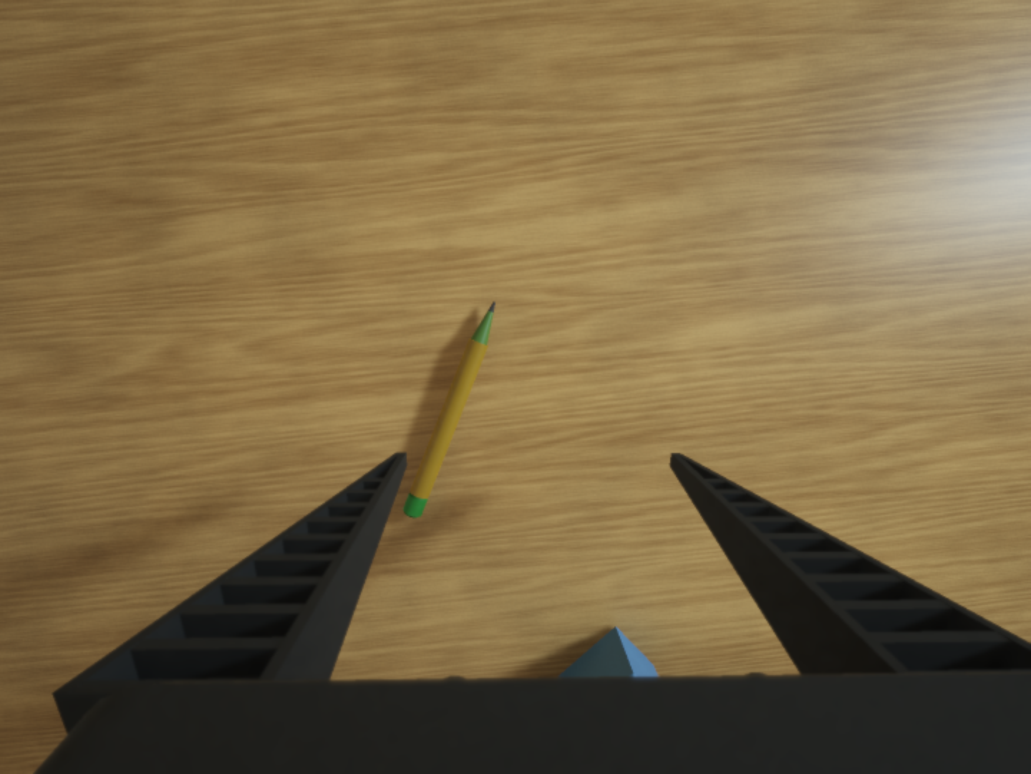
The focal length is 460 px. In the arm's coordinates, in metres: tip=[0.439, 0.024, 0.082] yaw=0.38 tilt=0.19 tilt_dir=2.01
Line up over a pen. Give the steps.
Pen: pixel (448, 417)
Where the gripper would land: (533, 435)
Gap right in the picture ≈ -0.031 m
Gap up in the picture ≈ 0.008 m
Picture right, in the arm's axes = (cos(yaw), sin(yaw)) = (cos(0.38), sin(0.38)) = (0.929, 0.371)
Picture up, in the arm's axes = (-sin(yaw), cos(yaw)) = (-0.371, 0.929)
Move = gap right × picture right + gap up × picture up = -0.031 × (0.929, 0.371) + 0.008 × (-0.371, 0.929) = (-0.032, -0.004) m
Target = tip + move = (0.439, 0.024) + (-0.032, -0.004) = (0.407, 0.020) m
Length of the move = √((-0.032)² + (-0.004)²) = 0.032 m
Lined up before moving (within 0.02 m)? 0.032 ≥ 0.02, so no
